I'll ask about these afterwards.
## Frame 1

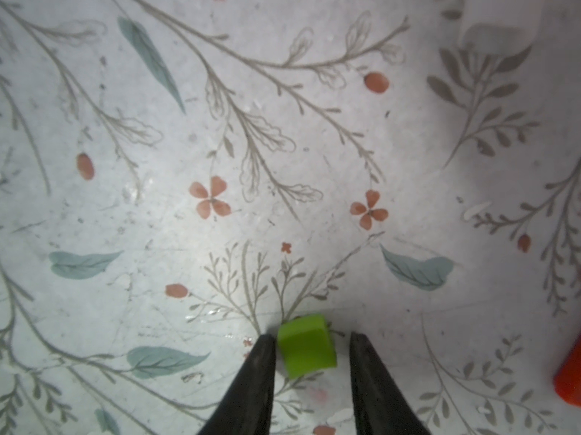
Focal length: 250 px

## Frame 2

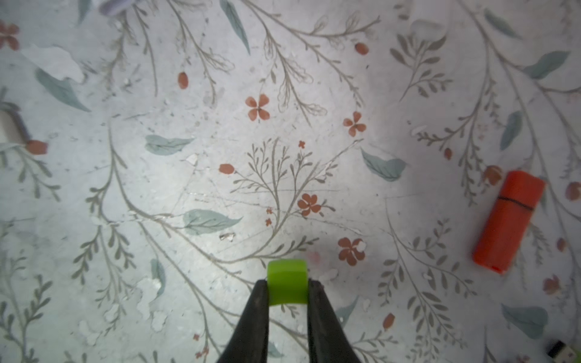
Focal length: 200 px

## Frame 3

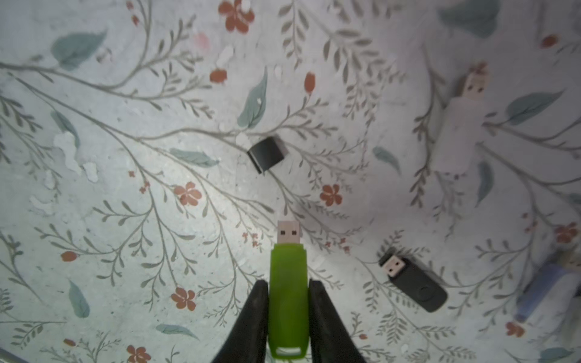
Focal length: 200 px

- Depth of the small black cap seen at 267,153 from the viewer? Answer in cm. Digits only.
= 11.3
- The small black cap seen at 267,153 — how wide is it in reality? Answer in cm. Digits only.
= 1.7
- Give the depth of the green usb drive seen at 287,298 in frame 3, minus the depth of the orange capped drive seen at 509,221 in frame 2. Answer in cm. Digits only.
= -3.1
